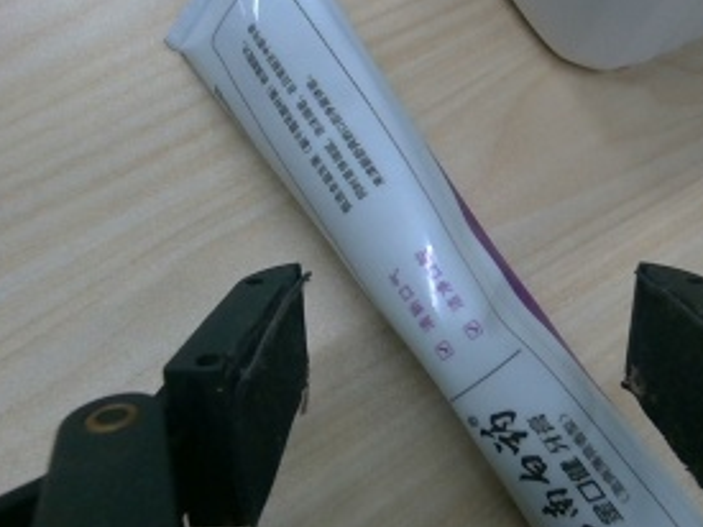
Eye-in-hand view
between point x=683, y=106 and point x=663, y=377 which is further from camera
Point x=683, y=106.
Let me know the depth of the tube near x=354, y=170.
11.8 cm.
Is the distance from the camera to point x=387, y=471 greater than the distance to point x=681, y=85? Return a boolean.
False
From where this photo was taken, how far away is point x=333, y=333?
13.5 cm.
How far is point x=205, y=218 from where the picture was taken?
14.5 cm.
